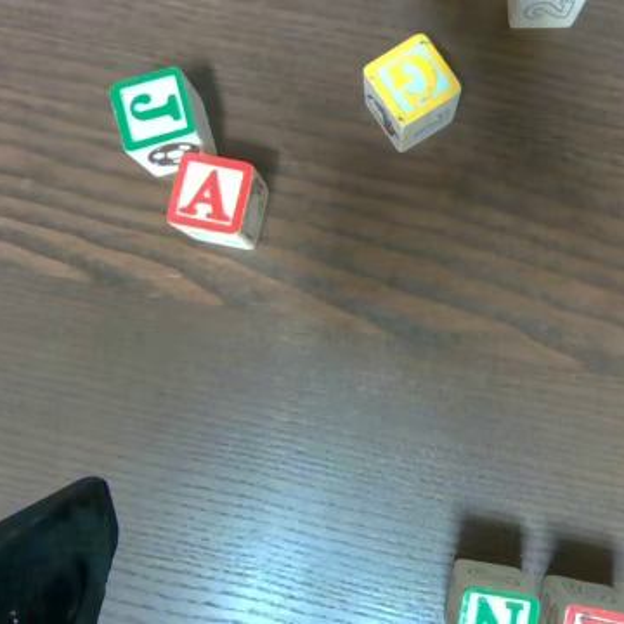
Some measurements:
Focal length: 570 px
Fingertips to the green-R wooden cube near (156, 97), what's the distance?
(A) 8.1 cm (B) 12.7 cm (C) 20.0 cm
C

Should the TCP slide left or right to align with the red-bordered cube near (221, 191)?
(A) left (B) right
A

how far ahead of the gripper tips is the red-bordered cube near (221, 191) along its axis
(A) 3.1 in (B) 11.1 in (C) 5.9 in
C

